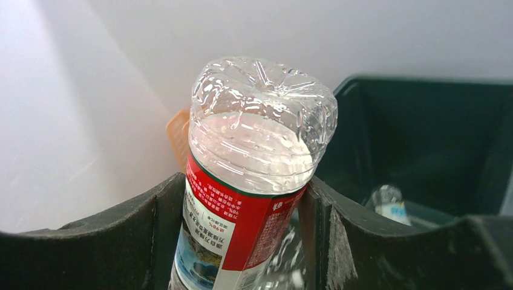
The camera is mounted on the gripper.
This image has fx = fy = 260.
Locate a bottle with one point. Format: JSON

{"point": [254, 151]}

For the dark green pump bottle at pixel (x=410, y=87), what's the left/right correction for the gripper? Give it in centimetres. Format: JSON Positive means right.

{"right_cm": null}

